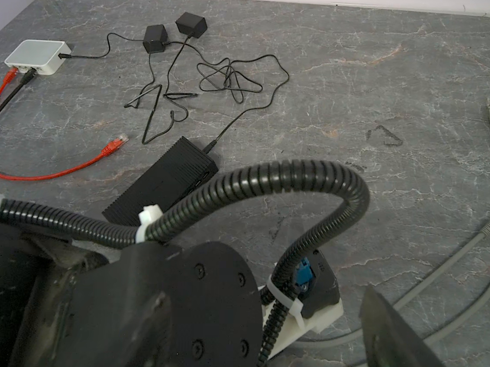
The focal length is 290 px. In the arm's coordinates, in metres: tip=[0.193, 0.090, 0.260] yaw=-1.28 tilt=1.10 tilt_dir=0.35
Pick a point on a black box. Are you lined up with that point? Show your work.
Black box: pixel (184, 168)
Where the gripper would land if lowered straight down: (281, 337)
Gap right in the image ≈ -0.130 m
Gap up in the image ≈ 0.192 m
Image right, in the arm's axes = (cos(yaw), sin(yaw)) = (cos(-1.28), sin(-1.28)) = (0.287, -0.958)
Image up, in the arm's axes = (-sin(yaw), cos(yaw)) = (0.958, 0.287)
Move = gap right × image right + gap up × image up = -0.130 × (0.287, -0.958) + 0.192 × (0.958, 0.287) = (0.147, 0.180) m
Goal = tip + move = (0.193, 0.090) + (0.147, 0.180) = (0.340, 0.270) m
Distance to move = √(0.147² + 0.180²) = 0.232 m
Lined up (within 0.02 m)? 0.232 ≥ 0.02, so no
